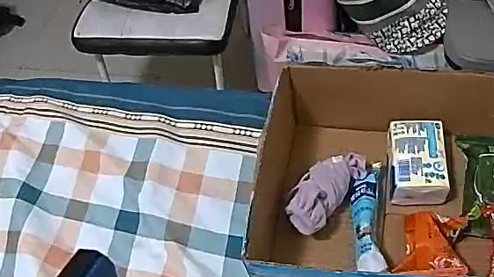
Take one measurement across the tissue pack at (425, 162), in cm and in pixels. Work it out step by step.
Physical size ~ 6.6 cm
Endpoints: (388, 164), (448, 161)
Size in the image = sqrt((448 - 388)**2 + (164 - 161)**2) = 60 px
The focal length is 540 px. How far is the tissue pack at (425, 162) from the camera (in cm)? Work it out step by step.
Depth = focal length * physical size / size in the image = 540 * 6.6 / 60 = 59.4 cm
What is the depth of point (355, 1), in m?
1.24
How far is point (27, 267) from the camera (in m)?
0.52
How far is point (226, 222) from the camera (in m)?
0.58
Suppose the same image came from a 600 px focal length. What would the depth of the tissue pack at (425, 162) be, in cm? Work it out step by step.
Depth = focal length * physical size / size in the image = 600 * 6.6 / 60 = 66.0 cm
